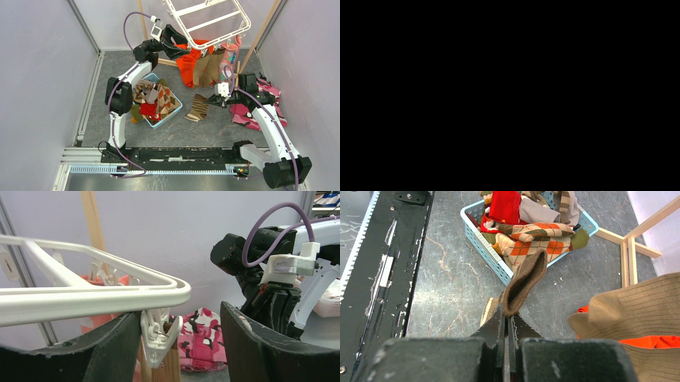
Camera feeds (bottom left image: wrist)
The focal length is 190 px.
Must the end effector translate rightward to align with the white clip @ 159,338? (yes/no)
no
